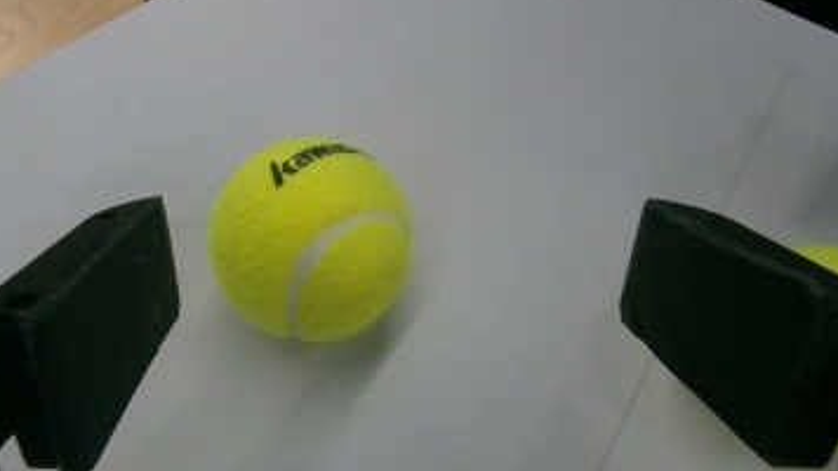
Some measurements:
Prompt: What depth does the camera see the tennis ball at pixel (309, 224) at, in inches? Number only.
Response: 5.5

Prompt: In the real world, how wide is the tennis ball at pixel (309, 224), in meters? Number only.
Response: 0.061

